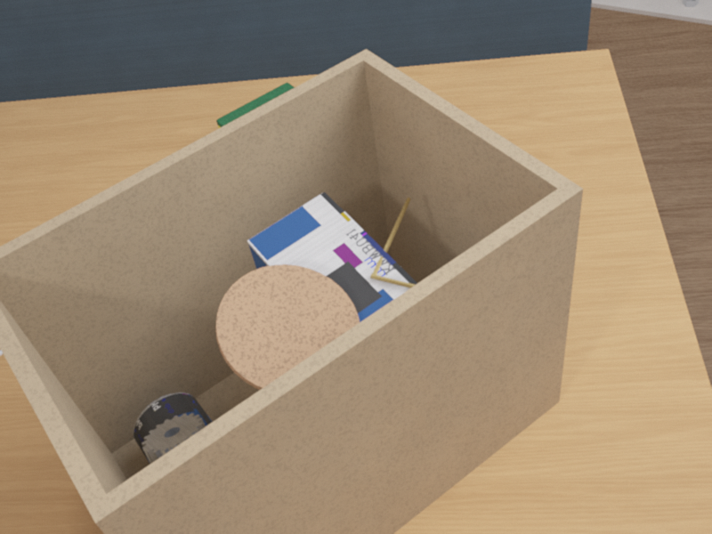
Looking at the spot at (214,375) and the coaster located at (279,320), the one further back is the spot at (214,375).
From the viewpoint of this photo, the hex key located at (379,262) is 510 millimeters away.
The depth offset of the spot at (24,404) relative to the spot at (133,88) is -486 millimeters.
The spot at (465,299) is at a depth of 433 millimeters.
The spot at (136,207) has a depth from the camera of 506 millimeters.
